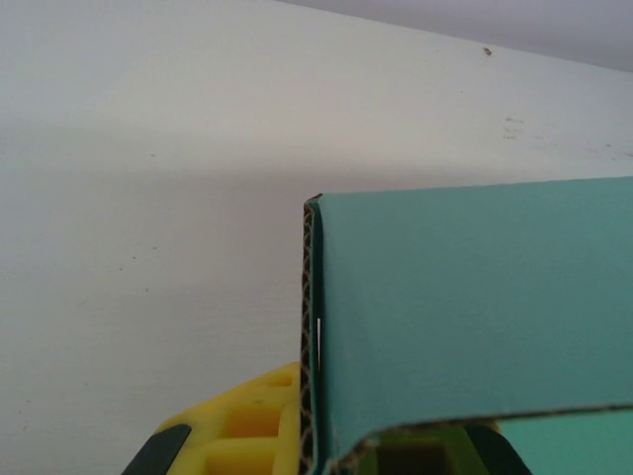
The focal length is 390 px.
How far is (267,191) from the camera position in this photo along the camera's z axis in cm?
24.8

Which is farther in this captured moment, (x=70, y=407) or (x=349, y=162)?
(x=349, y=162)

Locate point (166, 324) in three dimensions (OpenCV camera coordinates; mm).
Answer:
(-71, 42, 186)

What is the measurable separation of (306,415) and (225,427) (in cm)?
1.4

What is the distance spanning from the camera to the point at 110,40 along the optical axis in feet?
0.935

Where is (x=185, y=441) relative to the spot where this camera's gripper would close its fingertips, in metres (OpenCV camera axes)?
(-0.021, -0.003, -0.034)

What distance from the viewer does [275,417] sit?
0.071m

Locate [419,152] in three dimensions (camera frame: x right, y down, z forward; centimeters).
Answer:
(8.6, -6.8, 31.3)

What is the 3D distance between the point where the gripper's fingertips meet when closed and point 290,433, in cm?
3.3

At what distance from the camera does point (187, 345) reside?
183 mm

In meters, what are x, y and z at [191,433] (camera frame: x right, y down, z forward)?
(-0.019, 0.031, 0.061)

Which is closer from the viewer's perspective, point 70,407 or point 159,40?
point 70,407

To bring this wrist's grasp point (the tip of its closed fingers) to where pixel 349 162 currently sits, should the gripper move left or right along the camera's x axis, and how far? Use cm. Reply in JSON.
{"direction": "right", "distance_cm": 2.5}

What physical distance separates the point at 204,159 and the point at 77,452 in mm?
167

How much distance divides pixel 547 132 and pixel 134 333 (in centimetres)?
41.1

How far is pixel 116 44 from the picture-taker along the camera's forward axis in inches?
11.21

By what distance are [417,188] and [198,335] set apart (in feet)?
0.614

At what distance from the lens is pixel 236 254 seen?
0.713 feet

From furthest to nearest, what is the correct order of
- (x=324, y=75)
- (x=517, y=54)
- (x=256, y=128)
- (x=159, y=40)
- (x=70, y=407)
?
(x=517, y=54) → (x=324, y=75) → (x=159, y=40) → (x=256, y=128) → (x=70, y=407)

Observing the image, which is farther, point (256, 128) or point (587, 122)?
point (587, 122)

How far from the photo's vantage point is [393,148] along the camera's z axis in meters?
0.306

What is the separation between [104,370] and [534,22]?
546 millimetres

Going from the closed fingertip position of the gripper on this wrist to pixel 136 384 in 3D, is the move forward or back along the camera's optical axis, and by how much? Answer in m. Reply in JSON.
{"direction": "forward", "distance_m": 0.076}

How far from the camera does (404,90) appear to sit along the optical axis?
0.357 metres

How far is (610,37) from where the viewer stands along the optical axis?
47.5 centimetres

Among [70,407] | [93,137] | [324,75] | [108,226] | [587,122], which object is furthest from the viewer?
[587,122]

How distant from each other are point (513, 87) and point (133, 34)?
379 millimetres
